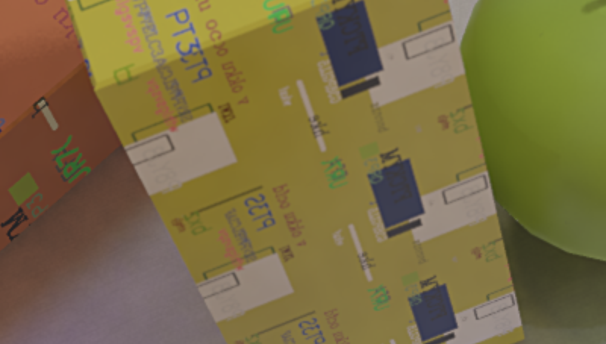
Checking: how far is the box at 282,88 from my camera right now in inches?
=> 14.7
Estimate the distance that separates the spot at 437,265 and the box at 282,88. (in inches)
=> 3.5
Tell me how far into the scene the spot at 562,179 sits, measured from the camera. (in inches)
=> 17.5
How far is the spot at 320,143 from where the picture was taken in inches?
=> 15.4
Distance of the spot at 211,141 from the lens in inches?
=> 14.9
